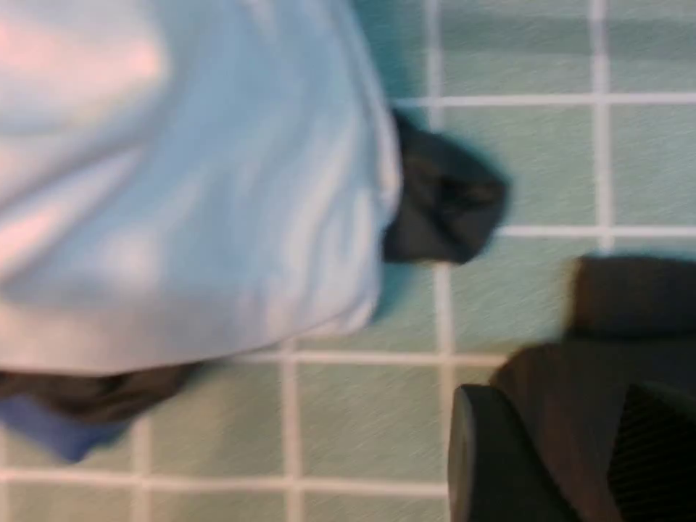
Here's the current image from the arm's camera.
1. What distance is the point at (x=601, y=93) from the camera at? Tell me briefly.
Somewhere near 19.7 cm.
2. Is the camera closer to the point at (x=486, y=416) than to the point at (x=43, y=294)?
Yes
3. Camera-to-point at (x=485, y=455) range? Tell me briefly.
It's about 9.4 cm away.
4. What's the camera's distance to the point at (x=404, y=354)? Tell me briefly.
That's 19.9 cm.
